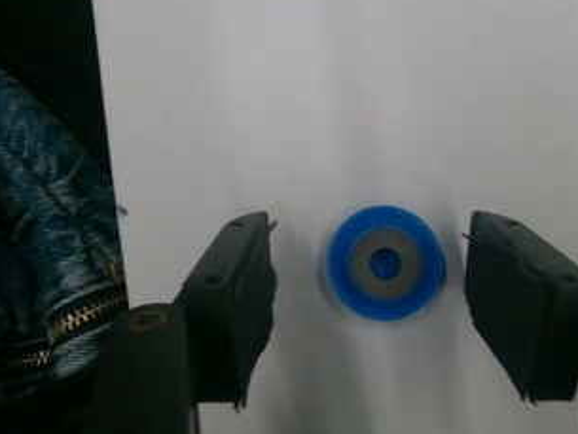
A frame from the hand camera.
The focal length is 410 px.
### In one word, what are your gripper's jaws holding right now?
Nothing

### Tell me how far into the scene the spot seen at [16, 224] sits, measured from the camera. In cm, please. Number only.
17.3

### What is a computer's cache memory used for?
It keeps frequently used data close to the processor so that it can be reached quickly.

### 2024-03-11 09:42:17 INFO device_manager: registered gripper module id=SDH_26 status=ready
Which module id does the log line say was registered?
The registered module id is SDH_26.

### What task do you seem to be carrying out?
I seem to be lining up my gripper to pick up a small round blue object with a grey ring.

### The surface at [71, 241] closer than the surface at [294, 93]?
no

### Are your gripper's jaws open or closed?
Open

